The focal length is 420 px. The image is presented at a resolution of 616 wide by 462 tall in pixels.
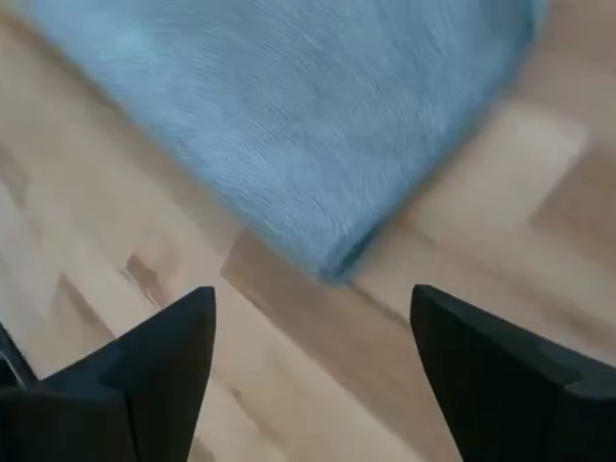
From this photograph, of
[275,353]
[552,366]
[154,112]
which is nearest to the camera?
[552,366]

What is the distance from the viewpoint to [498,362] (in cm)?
7.2

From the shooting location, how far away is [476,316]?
0.284ft

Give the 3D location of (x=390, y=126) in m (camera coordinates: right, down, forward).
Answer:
(0.033, -0.042, 0.171)

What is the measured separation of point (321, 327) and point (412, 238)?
0.190 ft

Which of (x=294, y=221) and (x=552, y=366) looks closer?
(x=552, y=366)

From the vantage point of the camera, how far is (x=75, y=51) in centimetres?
25.4

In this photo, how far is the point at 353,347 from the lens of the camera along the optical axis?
182mm

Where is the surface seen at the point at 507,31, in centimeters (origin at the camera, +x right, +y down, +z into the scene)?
(6.9, -7.0, 14.9)

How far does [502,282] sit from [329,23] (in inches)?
5.03

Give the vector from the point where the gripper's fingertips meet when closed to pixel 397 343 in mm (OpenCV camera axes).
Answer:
(34, 27, 63)

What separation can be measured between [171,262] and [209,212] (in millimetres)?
41

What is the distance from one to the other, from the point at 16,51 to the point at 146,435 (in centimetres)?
36.0

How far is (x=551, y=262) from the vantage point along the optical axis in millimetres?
147

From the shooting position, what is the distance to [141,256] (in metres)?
0.244

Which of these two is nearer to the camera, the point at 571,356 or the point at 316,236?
the point at 571,356

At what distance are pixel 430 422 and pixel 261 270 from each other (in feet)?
0.322

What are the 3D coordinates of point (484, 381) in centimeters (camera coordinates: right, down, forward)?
(3.1, 2.7, 7.6)

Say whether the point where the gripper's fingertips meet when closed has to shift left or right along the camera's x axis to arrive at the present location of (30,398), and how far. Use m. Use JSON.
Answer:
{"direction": "left", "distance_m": 0.029}

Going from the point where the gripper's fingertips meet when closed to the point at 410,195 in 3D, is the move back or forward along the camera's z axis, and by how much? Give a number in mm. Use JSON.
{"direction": "forward", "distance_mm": 59}

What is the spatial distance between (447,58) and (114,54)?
0.191m

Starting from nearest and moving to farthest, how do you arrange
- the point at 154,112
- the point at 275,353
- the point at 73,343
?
the point at 275,353 < the point at 154,112 < the point at 73,343

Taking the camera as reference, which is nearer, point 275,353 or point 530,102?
point 530,102

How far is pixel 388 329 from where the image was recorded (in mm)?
174

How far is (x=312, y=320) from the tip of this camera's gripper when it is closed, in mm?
84

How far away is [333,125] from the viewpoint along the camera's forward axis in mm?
183

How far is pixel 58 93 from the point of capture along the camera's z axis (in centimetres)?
28.0
